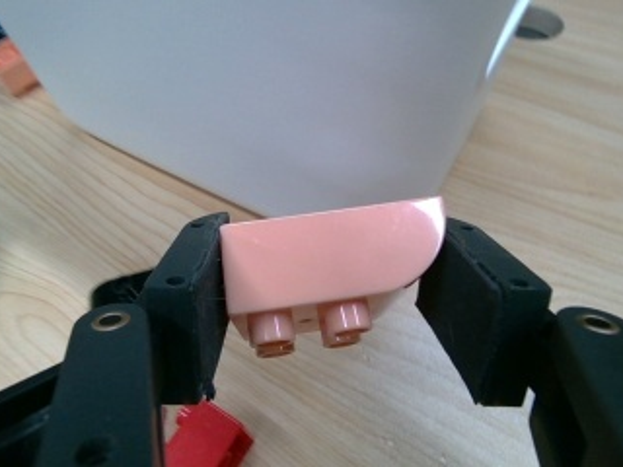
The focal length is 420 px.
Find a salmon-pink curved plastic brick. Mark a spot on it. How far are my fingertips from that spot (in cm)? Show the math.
Where the fingertips would meet: pixel (326, 257), depth ≈ 11.2 cm
Salmon-pink curved plastic brick: pixel (310, 263), depth ≈ 8.7 cm
Forward = object depth − fingertip depth = 8.7 − 11.2 = -2.5 cm
Right of the fingertips ≈ -0.5 cm
Down from the fingertips ≈ 0.0 cm
Straight-line distance = √(forward² + right² + down²) = √((-2.5)² + (-0.5)² + 0.0²) = 2.5 cm
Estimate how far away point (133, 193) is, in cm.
24.9
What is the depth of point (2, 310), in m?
0.21
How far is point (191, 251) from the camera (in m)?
0.08
